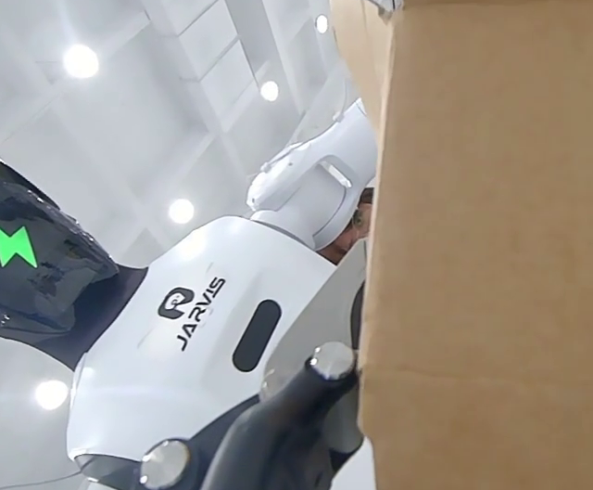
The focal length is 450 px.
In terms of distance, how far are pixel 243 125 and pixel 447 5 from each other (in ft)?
18.660

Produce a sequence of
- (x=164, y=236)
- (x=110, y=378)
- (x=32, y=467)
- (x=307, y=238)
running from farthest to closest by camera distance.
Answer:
(x=164, y=236) → (x=32, y=467) → (x=307, y=238) → (x=110, y=378)

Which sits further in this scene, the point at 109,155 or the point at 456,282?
the point at 109,155

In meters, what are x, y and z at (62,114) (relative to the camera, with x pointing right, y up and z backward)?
(-2.050, 1.167, -4.329)

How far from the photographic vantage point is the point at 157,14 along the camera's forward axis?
4.686 meters

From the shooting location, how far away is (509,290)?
0.061 m

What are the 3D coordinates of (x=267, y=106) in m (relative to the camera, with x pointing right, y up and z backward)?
(-0.388, 1.781, -5.757)

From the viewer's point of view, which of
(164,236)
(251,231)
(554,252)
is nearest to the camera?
(554,252)

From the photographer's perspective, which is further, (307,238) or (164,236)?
(164,236)

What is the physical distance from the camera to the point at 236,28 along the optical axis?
5325mm

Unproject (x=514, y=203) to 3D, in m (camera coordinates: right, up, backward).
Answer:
(0.035, 0.007, -0.066)

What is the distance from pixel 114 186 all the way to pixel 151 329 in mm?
4623

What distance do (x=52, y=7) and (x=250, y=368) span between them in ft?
15.612

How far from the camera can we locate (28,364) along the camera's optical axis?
408.1 centimetres

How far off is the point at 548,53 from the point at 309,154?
0.513 m

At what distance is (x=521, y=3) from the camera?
82 millimetres

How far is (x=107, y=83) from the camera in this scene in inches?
178.91

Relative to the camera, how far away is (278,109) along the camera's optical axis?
5.887 m

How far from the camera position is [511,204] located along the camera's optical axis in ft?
0.218

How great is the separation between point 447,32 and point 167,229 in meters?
5.213

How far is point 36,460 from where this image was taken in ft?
13.773

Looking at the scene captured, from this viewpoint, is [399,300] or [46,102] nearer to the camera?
[399,300]

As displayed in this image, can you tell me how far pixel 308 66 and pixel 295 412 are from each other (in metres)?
6.520
